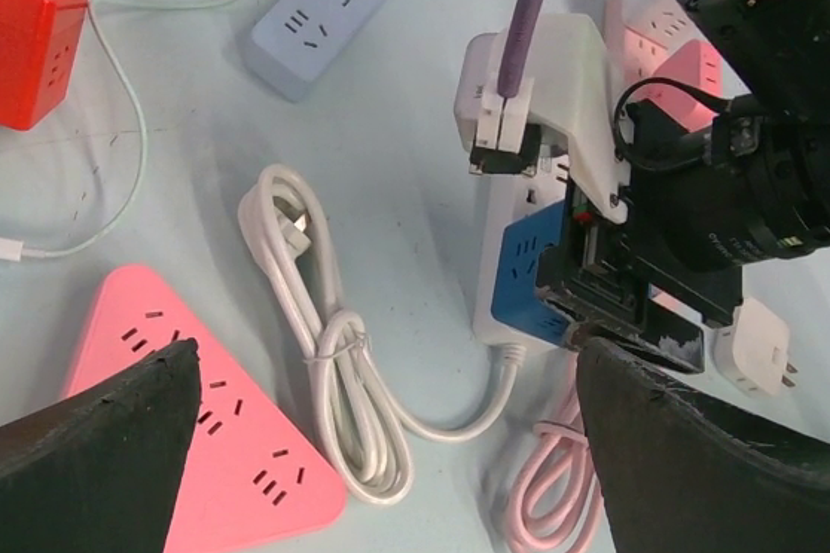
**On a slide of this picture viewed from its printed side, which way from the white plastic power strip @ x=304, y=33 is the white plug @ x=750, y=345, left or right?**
right

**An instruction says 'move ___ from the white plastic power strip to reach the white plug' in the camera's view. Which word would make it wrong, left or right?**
left

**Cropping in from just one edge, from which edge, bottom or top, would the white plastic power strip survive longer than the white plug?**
bottom

